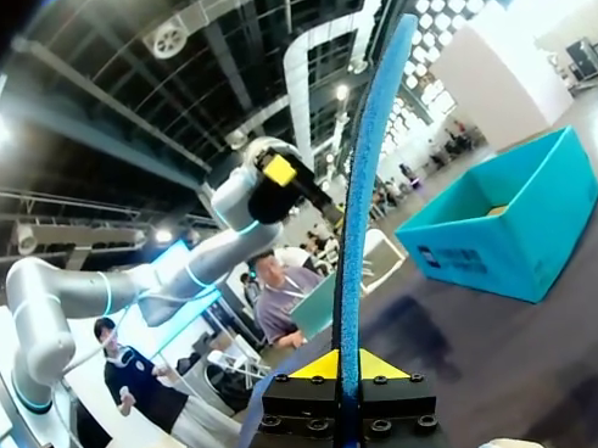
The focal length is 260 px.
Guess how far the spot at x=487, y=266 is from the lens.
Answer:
I'd estimate 0.29 meters.
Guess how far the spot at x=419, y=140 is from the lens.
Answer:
I'd estimate 6.76 meters.
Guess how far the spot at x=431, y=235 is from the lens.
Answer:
I'd estimate 0.40 meters.
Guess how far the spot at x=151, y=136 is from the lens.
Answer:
I'd estimate 4.89 meters.
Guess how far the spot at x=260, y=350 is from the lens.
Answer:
I'd estimate 4.62 meters.
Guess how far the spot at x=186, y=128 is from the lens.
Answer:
I'd estimate 5.50 meters.
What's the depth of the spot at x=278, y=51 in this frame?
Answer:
Somewhere near 5.00 meters.
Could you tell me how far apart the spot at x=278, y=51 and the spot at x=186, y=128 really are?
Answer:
Roughly 2.72 meters in a straight line.
